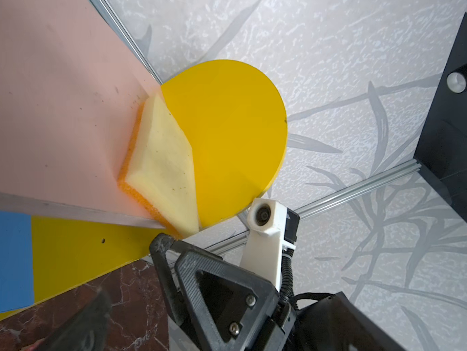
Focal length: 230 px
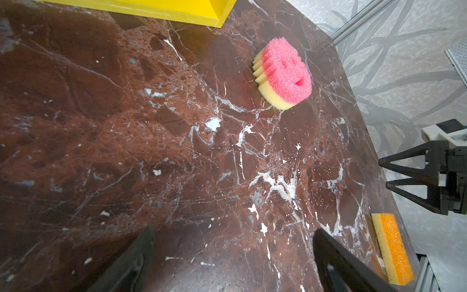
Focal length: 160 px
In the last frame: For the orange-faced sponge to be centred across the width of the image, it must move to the left.
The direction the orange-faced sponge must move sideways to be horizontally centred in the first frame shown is right.
